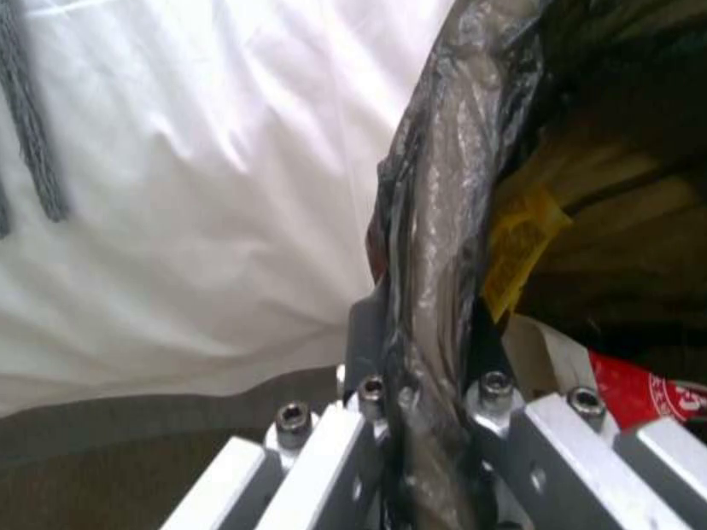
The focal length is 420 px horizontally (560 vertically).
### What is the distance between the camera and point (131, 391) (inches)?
Looks like 15.5 inches.

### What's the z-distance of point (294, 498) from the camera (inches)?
Somewhere near 3.0 inches.

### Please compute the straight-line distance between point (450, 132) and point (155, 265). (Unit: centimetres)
About 26.6 centimetres.

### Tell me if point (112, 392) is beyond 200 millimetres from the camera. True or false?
True

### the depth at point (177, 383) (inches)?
That's 15.3 inches.

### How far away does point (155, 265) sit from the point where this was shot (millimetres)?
Depth: 313 millimetres.

